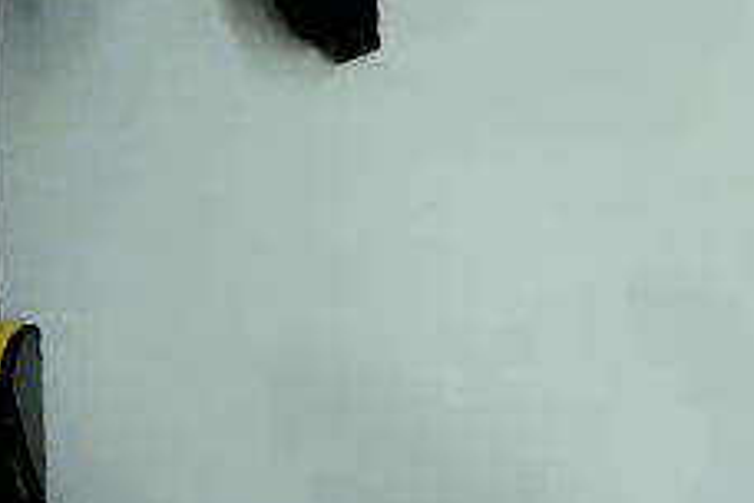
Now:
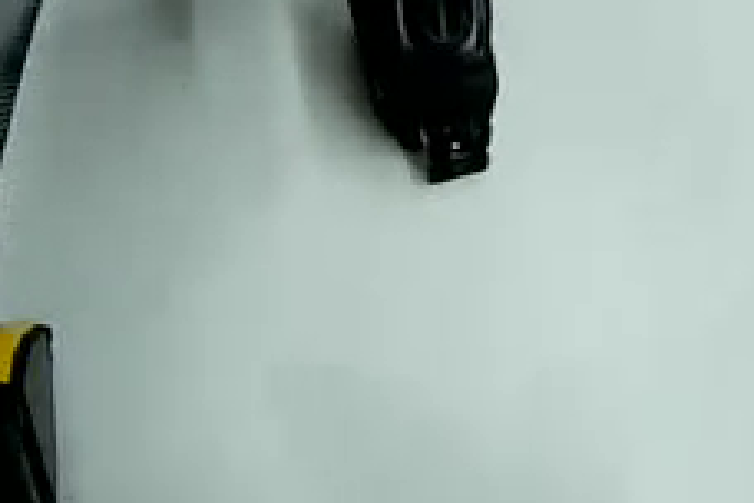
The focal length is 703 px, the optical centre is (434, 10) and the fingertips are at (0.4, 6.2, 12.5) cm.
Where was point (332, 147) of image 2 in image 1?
[252, 56]
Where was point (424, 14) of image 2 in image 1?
out of view
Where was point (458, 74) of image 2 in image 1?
out of view
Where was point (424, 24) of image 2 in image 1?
out of view
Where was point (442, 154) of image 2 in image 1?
[343, 36]
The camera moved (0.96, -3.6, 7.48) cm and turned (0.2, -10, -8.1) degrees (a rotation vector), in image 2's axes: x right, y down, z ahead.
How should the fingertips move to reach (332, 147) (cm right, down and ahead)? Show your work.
In image 1: (252, 56)
Lens distortion: small
With the camera's turn undone = (252, 56) rotated by (-0.2, 10, 8.1) degrees = (373, 40)
Disparity in y = 40 - 147 = -107 px
Pixels from centre = 40 - 10 = 30 px
Depth = (focal length * move down - pixels from centre * move ahead) / disparity = (703 * (-3.6) - 30 * 7.48) / (-107) = (-2530.8 - 224.4) / (-107) = -2755.2 / (-107) = 25.7 cm
Right of the camera = (x - centre x) * depth / focal length = (332 - 434) * 25.7 / 703 = -3.7 cm
Down from the camera = (y - centre y) * depth / focal length = (147 - 10) * 25.7 / 703 = 5.0 cm
From the fingertips = (right, down, depth) - fingertips = (-3.7, 5.0, 25.7) - (0.4, 6.2, 12.5) = (-4.1, -1.2, 13.2) cm
Would closing now pinch that exact spot? no
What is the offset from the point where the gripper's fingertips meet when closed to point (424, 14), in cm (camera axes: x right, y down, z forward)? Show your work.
In image 1: out of view, so can't triangulate
Depth by eye: about 23.6 cm
Right of the camera = (x - centre x) * depth / focal length = (424 - 434) * 23.6 / 703 = -0.3 cm
Down from the camera = (y - centre y) * depth / focal length = (14 - 10) * 23.6 / 703 = 0.1 cm
From the fingertips = (right, down, depth) - fingertips = (-0.3, 0.1, 23.6) - (0.4, 6.2, 12.5) = (-0.7, -6.1, 11.1) cm
Would closing now pinch that exact spot? no
